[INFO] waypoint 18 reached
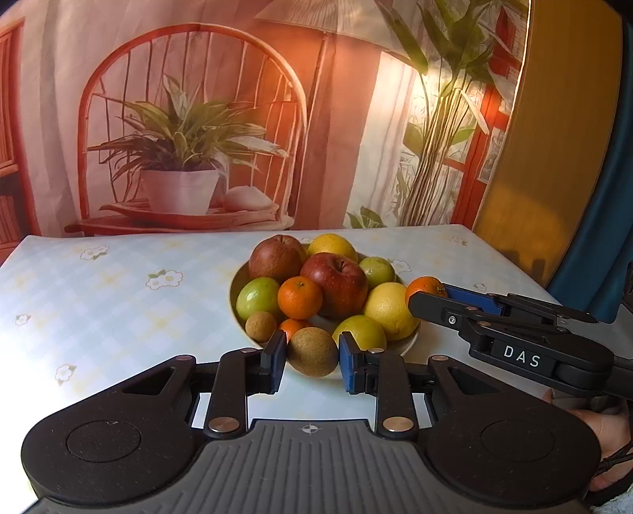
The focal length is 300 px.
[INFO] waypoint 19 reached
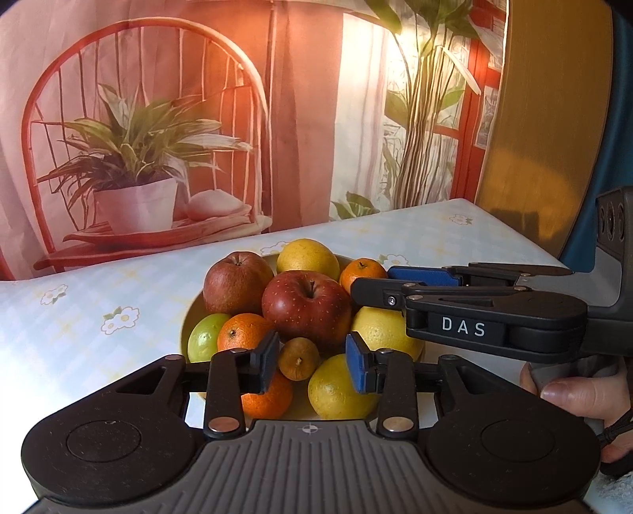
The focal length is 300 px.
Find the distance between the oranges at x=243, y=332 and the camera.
17.5 cm
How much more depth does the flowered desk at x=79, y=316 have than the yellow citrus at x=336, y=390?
8.6 cm
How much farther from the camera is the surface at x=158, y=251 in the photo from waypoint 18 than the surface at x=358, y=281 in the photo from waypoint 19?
17.0 cm
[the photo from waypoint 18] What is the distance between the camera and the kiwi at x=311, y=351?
13.5 cm
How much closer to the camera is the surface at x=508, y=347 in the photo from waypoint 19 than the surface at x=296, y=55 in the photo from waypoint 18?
28.7 cm
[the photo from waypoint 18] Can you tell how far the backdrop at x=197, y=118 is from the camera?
40.5 cm
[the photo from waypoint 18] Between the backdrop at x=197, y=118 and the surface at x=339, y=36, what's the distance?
27.0 cm
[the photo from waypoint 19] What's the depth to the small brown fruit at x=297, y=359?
18.2 cm
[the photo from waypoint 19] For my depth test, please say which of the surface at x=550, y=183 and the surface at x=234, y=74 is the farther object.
the surface at x=550, y=183
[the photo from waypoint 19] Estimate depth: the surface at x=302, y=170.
47.3 cm
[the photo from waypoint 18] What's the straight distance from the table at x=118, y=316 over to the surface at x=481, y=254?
57.3 cm
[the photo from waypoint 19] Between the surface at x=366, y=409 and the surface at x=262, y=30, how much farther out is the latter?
13.7 cm
